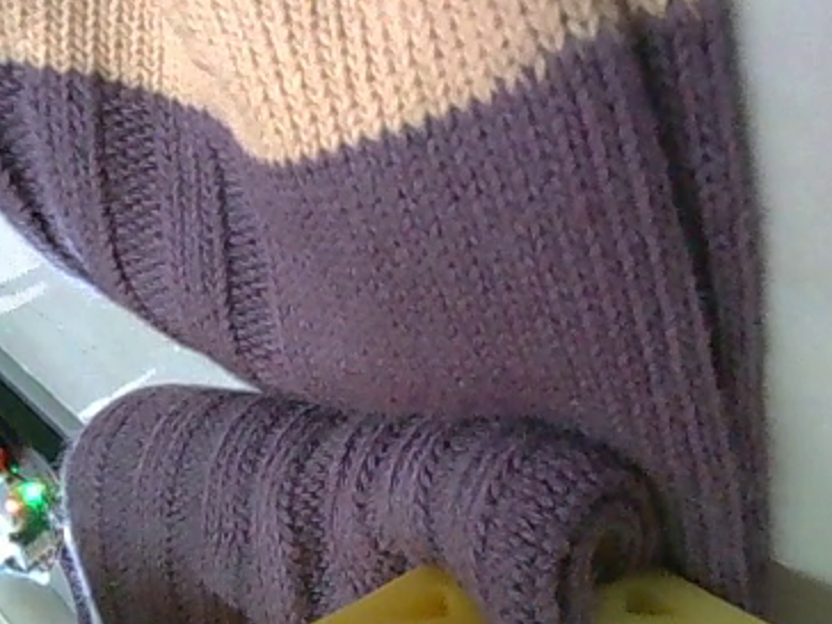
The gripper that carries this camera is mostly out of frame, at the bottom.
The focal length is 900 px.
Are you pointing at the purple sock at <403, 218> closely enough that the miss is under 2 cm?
No
